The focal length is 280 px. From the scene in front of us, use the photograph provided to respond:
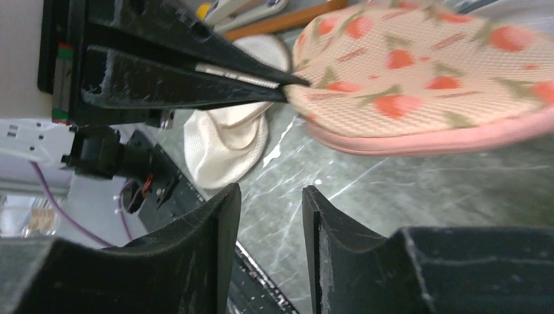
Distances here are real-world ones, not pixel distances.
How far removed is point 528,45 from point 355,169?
0.191 metres

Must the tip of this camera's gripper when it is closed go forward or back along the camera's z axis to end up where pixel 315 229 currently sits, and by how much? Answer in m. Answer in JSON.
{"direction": "back", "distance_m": 0.058}

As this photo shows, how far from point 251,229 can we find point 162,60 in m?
0.298

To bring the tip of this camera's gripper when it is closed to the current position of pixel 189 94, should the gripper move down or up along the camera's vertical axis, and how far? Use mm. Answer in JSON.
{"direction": "up", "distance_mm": 49}

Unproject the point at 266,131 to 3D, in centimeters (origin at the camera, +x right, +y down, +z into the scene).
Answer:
(-2.3, -3.5, 40.6)

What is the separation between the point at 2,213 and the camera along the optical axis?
655 millimetres

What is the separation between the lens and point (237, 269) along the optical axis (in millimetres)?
385

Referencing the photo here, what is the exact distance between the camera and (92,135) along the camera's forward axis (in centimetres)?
43.4

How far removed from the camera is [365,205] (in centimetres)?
31.3

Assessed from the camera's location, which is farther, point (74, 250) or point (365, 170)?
point (365, 170)

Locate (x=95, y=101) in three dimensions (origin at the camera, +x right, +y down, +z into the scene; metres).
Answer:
(-0.074, -0.021, 0.110)

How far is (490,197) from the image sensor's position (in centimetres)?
25.4

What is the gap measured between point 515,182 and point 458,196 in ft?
0.150

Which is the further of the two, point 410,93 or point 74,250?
point 410,93

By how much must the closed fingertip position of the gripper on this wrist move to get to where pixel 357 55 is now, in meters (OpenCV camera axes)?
(0.061, -0.093, 0.059)

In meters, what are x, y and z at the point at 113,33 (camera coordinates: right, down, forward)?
(-0.068, -0.049, 0.112)

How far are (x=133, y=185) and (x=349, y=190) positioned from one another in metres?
0.435

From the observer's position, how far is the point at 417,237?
3.3 centimetres

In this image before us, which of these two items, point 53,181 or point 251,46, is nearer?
point 251,46

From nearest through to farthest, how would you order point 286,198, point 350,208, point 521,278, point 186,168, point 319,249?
point 521,278 < point 319,249 < point 350,208 < point 286,198 < point 186,168

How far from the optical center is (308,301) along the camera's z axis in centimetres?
32.2

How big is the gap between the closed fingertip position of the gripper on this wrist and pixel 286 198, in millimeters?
225

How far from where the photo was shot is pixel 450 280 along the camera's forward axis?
0.030 m

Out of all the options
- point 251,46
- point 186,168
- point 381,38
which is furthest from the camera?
point 186,168

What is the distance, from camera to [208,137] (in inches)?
16.02

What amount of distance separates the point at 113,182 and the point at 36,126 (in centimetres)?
25.5

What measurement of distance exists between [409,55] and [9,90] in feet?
0.700
